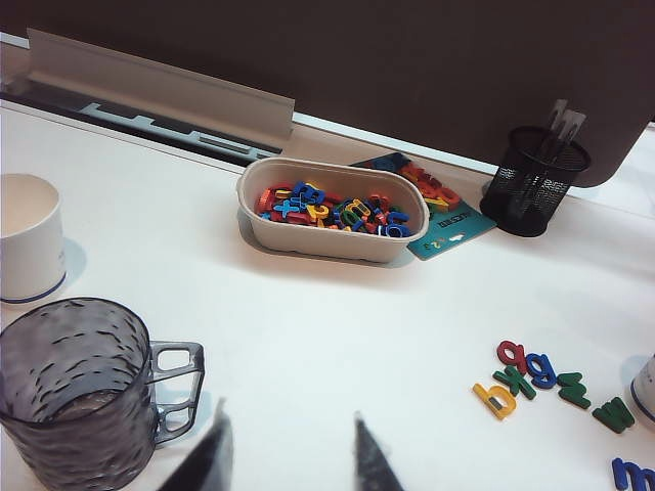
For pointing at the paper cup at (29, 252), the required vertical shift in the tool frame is down.
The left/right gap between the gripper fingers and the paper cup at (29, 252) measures 20.5 centimeters left.
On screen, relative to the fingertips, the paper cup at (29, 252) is higher.
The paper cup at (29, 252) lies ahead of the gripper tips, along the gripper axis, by 20.5 centimeters.
